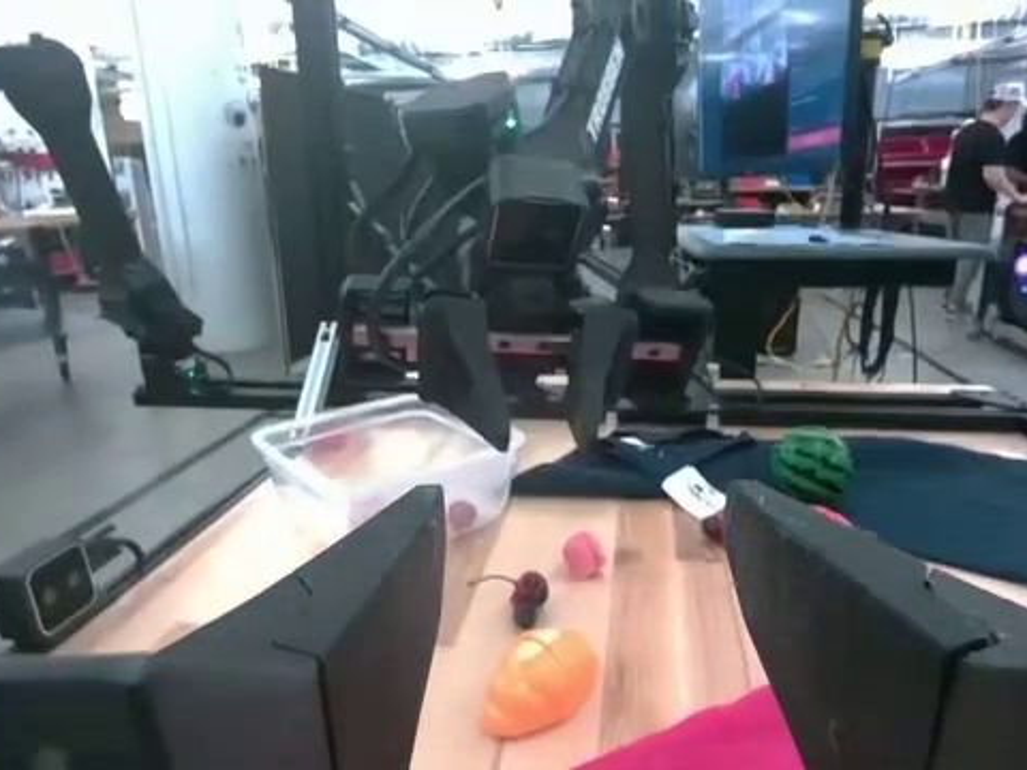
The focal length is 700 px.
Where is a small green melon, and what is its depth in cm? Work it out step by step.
Position in the image: (816, 463)
Edge pixels: (769, 467), (852, 467)
Apparent span = 852 - 769 = 83 px
Actual span ≈ 6.1 cm
Depth = focal length · actual span / apparent span = 700 · 6.1 / 83 = 51.4 cm
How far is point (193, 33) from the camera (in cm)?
413.7
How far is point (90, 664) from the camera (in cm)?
3.6
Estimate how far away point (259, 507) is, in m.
0.584
